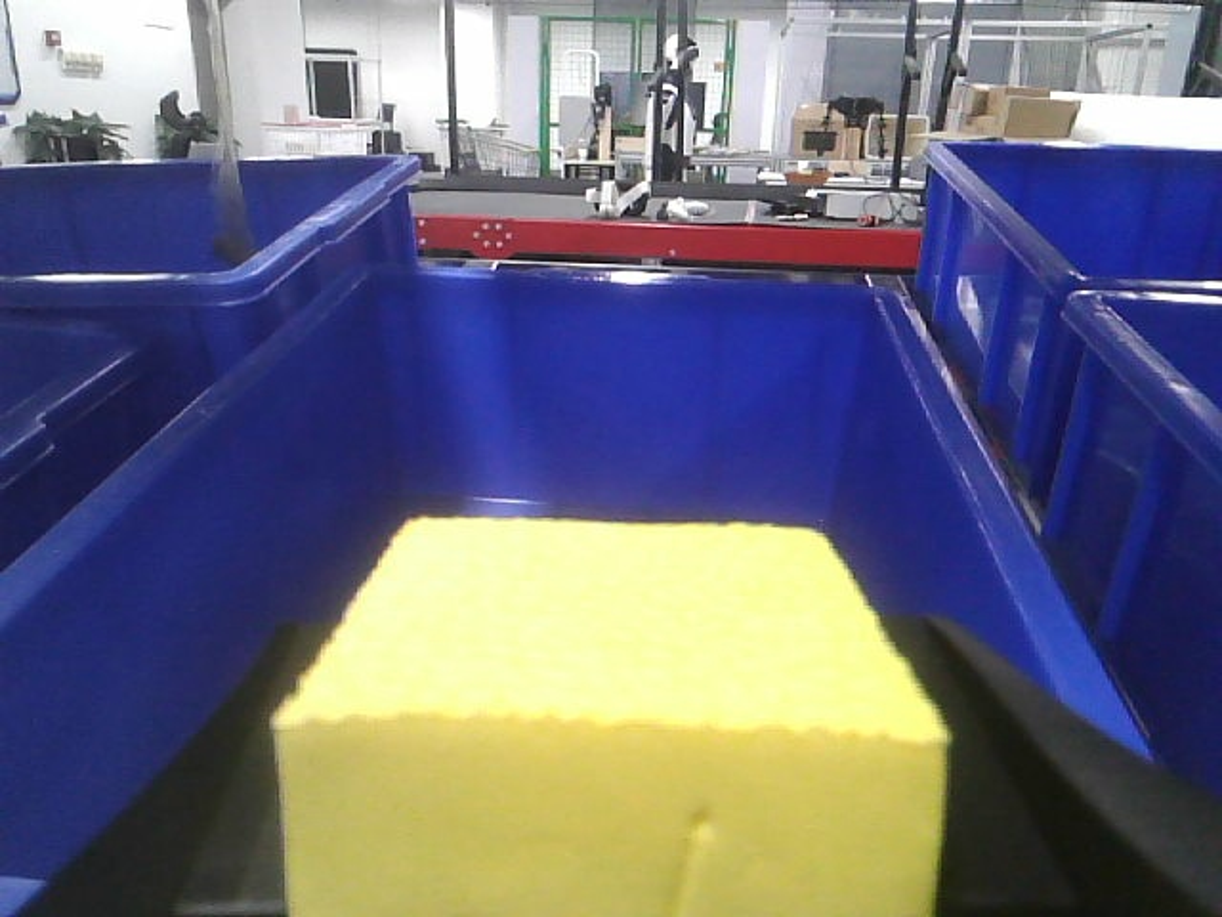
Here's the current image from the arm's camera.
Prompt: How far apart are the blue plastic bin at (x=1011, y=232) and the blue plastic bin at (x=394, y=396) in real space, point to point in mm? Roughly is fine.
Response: 466 mm

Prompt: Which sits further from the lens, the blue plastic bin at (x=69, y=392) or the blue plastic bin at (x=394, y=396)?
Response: the blue plastic bin at (x=394, y=396)

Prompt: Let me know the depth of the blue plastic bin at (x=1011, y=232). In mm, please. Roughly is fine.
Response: 708 mm

